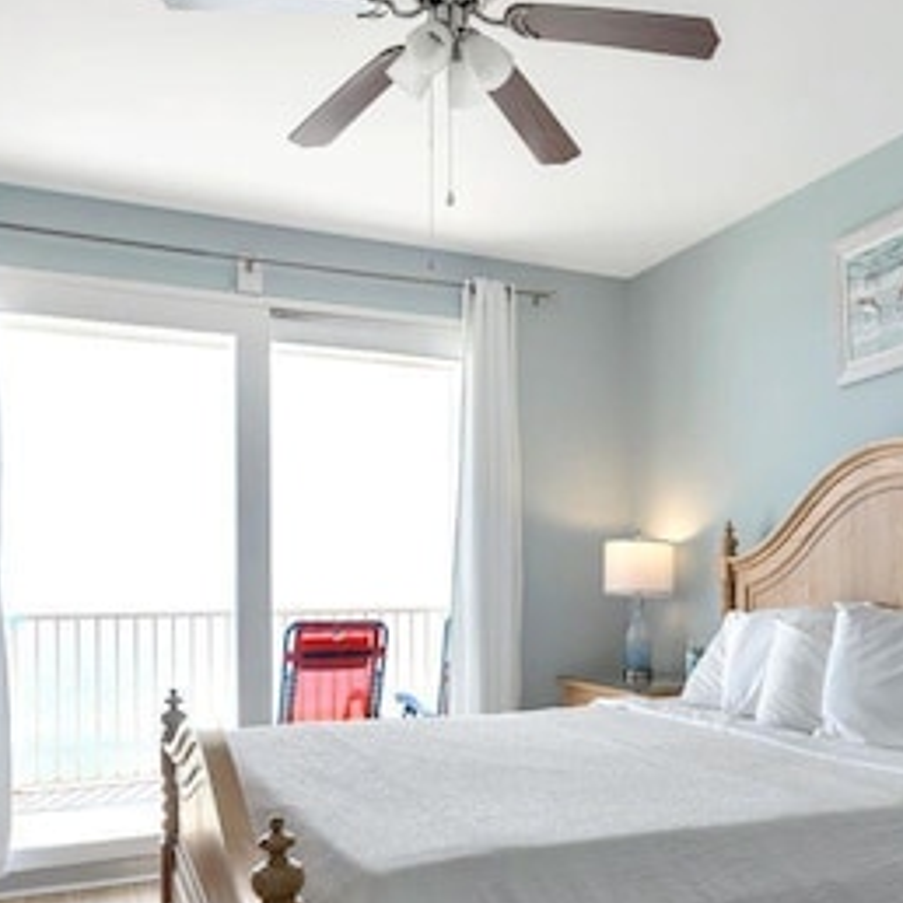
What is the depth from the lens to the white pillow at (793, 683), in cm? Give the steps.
Opposite edges: (808, 618), (793, 732)
Physical size across the view ≈ 36.7 cm
Apparent size = sqrt((808 - 793)^2 + (732 - 618)^2) = 115 px
Focal length ≈ 990 px
Distance = focal length * physical size / apparent size = 990 * 36.7 / 115 = 315.9 cm
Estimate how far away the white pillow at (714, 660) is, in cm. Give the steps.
Opposite edges: (730, 611), (697, 706)
Physical size across the view ≈ 38.3 cm
Apparent size = sqrt((730 - 697)^2 + (706 - 611)^2) = 101 px
Distance = focal length * physical size / apparent size = 990 * 38.3 / 101 = 375.4 cm
